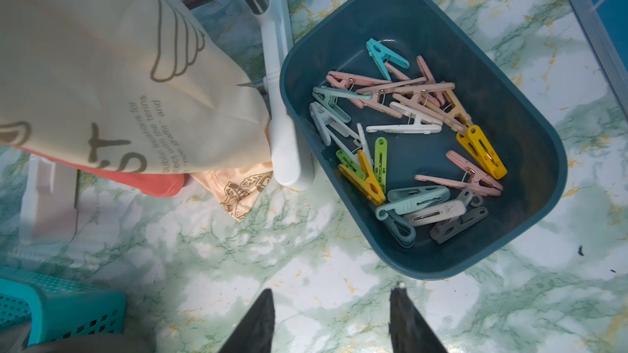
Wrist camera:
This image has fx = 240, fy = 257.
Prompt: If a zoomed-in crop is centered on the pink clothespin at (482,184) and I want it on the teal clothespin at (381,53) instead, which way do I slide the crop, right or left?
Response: Left

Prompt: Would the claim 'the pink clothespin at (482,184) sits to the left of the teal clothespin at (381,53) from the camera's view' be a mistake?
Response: Yes

